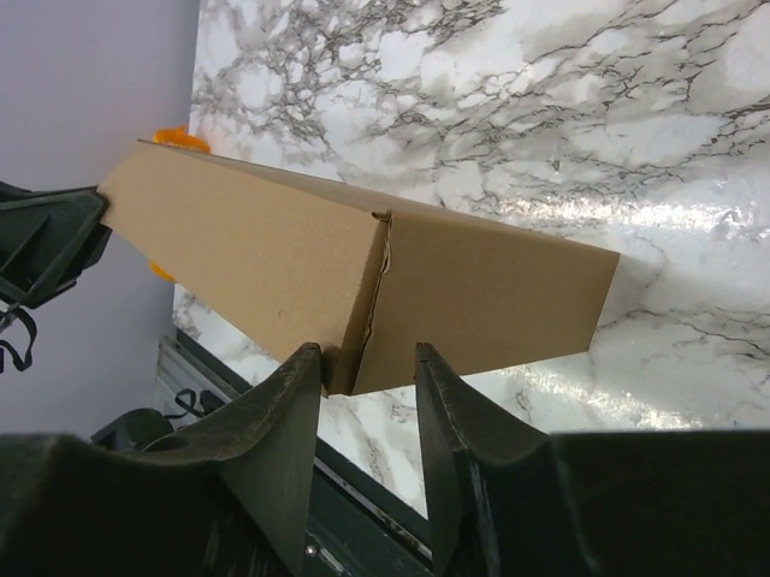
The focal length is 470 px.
Input: Approach-axis distance from fingertips to the cardboard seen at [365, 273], please. Give it in metres. Format: JSON
Output: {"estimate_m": 0.015}
